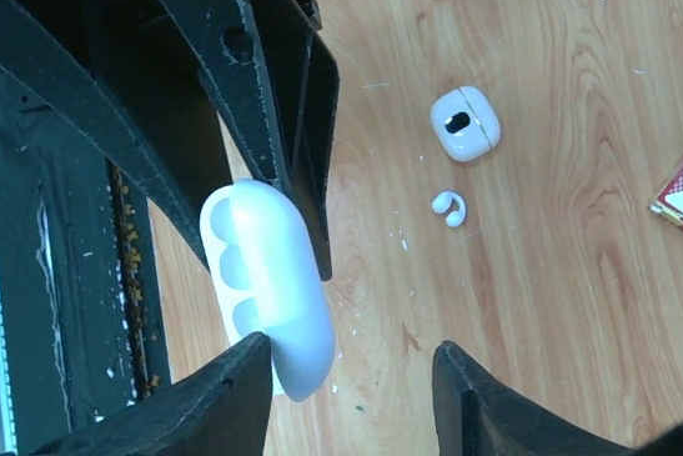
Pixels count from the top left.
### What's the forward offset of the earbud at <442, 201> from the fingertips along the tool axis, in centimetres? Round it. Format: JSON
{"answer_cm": 23}

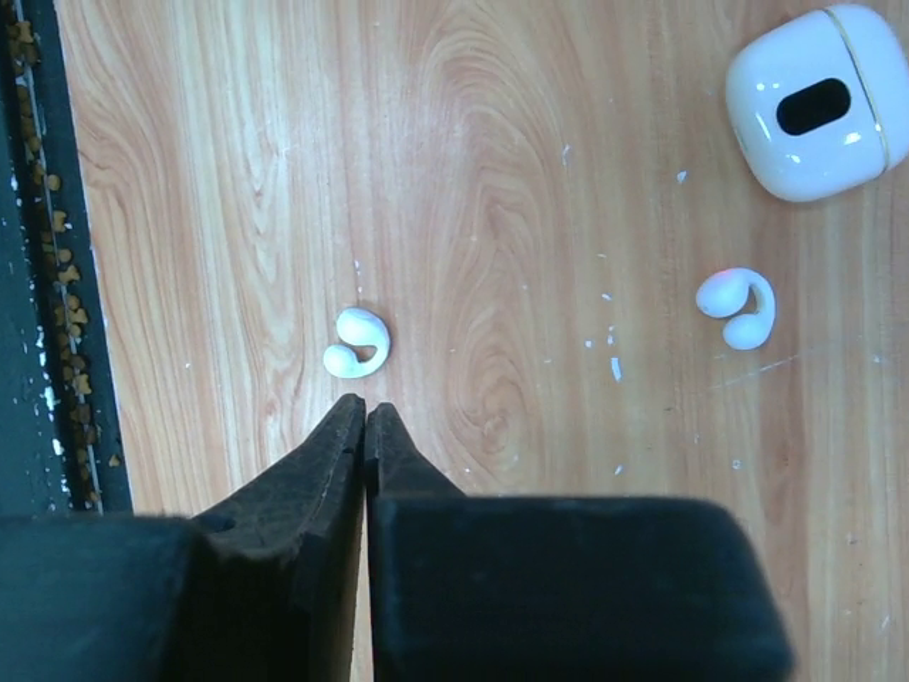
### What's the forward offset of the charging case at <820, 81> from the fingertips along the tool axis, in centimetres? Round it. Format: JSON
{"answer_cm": 9}

